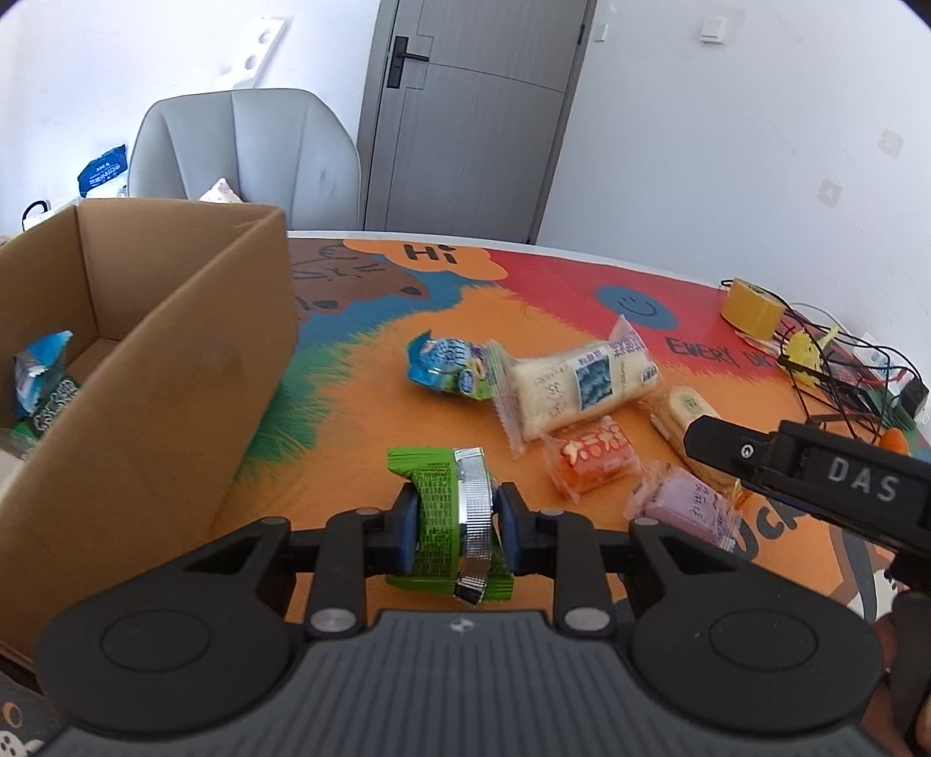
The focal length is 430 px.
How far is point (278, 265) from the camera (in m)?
0.171
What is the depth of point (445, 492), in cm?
13.0
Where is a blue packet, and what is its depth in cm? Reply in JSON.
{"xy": [451, 366], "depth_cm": 23.5}
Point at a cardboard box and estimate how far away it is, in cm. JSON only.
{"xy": [150, 332], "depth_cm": 9.2}
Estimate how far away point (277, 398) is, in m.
0.220
